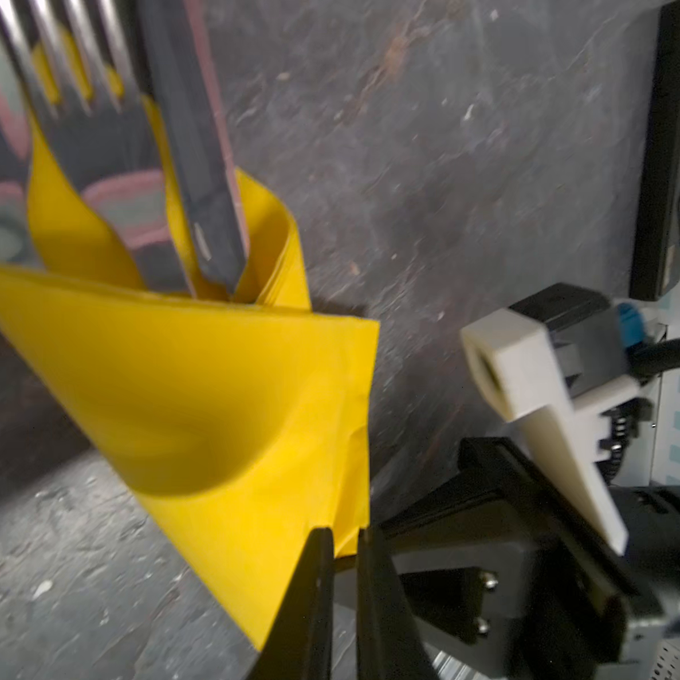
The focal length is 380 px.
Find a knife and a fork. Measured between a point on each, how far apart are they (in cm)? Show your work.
Knife: pixel (191, 149), depth ≈ 11.2 cm
Fork: pixel (71, 89), depth ≈ 9.3 cm
Difference in the image plane ≈ 2.2 cm
Depth difference = 11.2 - 9.3 = 1.9 cm
Straight-line distance = √(difference in the image plane² + depth difference²) = √(2.2² + 1.9²) = 2.9 cm
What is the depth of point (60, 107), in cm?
9.2
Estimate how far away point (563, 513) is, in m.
0.156
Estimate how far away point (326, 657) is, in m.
0.066
